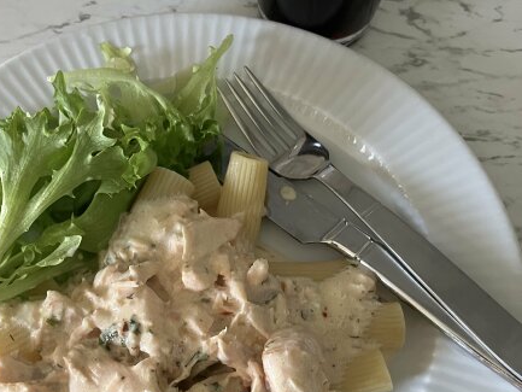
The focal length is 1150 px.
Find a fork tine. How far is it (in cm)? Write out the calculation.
Location: (258, 116)
Endpoints: (234, 72), (280, 153)
Apparent size = √((280 - 234)² + (153 - 72)²) = 93 px
True size ≈ 4.0 cm
Depth = focal length · true size / apparent size = 1150 · 4.0 / 93 = 49.5 cm
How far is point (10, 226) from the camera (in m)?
0.456
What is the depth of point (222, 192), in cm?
48.3
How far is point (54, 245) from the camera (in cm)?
46.1
